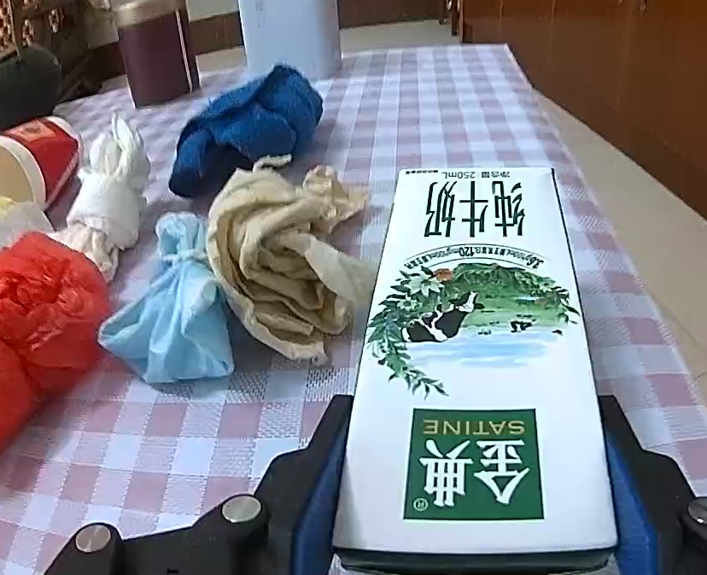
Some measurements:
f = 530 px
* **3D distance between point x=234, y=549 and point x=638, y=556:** 62 millimeters
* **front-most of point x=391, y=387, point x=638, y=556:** point x=638, y=556
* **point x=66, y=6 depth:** 1897 millimeters
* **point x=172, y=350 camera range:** 171 millimeters
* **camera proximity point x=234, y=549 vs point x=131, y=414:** point x=234, y=549
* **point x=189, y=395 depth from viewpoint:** 179 millimeters
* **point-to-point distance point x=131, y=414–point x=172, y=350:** 31 millimeters
